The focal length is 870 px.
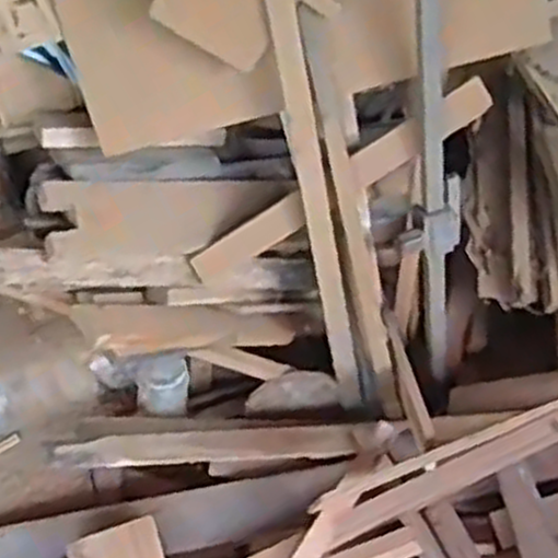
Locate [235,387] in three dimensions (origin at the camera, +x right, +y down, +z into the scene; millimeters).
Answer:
(-93, 234, 1877)

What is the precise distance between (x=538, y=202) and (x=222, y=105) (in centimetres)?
75.6

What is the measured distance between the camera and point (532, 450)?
1457 millimetres

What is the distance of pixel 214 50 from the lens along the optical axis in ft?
4.321

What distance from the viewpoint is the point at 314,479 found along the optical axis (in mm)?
1586

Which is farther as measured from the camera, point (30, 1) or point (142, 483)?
point (142, 483)

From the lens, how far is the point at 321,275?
1.558m

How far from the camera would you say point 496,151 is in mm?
1899

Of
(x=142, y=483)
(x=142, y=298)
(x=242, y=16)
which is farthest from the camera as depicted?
(x=142, y=483)

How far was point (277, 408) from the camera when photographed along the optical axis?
1.682m

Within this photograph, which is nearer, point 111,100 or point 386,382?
point 111,100

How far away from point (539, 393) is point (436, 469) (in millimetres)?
368

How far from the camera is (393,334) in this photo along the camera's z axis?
5.345ft

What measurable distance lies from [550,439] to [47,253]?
0.879 metres

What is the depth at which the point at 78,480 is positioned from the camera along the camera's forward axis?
170.7cm

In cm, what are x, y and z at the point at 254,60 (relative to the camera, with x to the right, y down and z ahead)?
(-3.8, -33.2, 133.1)

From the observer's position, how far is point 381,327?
161.7 centimetres

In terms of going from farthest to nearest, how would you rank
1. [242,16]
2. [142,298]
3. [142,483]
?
1. [142,483]
2. [142,298]
3. [242,16]

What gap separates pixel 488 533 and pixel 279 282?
578 mm

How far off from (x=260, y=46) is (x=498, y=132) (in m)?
0.801

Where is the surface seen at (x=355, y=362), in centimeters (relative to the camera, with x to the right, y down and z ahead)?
(14.1, 15.6, 162.9)

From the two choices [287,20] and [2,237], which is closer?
[287,20]

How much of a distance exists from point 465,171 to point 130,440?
91.6 cm
